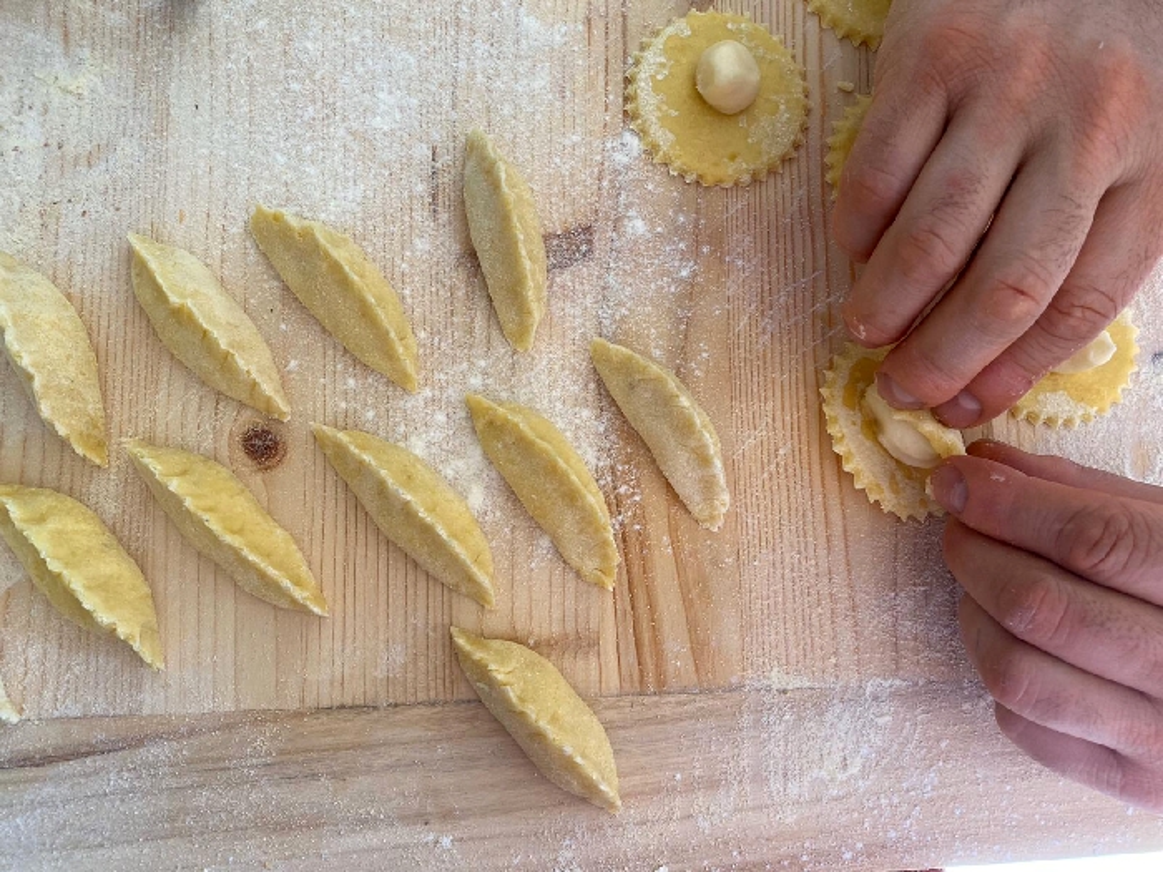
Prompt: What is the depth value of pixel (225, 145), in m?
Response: 0.333 m, roughly.

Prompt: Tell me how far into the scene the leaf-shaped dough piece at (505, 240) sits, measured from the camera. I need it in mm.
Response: It's 324 mm away.

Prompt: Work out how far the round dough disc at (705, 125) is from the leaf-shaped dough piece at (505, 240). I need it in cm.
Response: It comes to 5.9 cm.

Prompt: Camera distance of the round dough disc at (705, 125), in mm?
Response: I'd say 336 mm.

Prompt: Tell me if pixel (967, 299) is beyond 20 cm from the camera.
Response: Yes.

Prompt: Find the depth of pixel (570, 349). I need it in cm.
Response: 33.0 cm or so.

